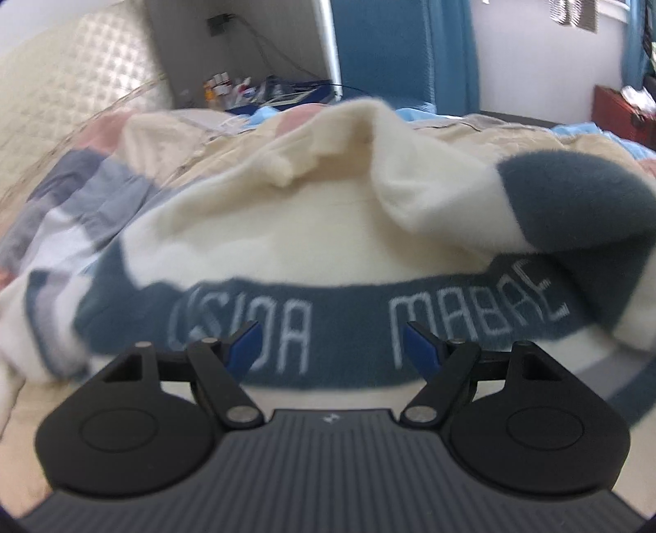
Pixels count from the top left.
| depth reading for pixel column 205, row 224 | 31 cm |
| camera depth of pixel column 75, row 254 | 34 cm |
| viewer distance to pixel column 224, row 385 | 7 cm |
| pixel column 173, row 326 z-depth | 20 cm |
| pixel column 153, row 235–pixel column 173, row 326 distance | 14 cm |
